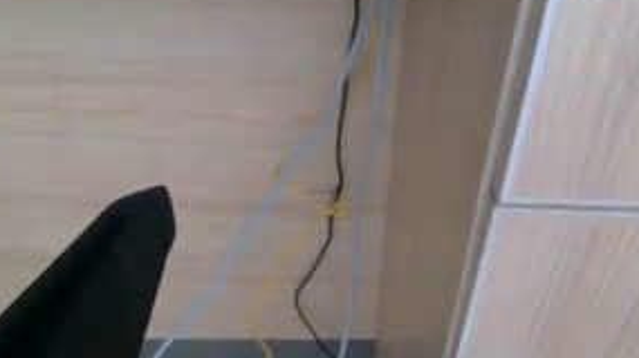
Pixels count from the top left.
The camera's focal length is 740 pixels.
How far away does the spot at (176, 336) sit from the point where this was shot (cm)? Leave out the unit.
122.6

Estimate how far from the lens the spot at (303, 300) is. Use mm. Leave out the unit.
1144

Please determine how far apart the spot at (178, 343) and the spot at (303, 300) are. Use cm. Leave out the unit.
23.1

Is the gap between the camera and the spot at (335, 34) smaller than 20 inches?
No

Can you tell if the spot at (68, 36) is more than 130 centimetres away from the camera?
No

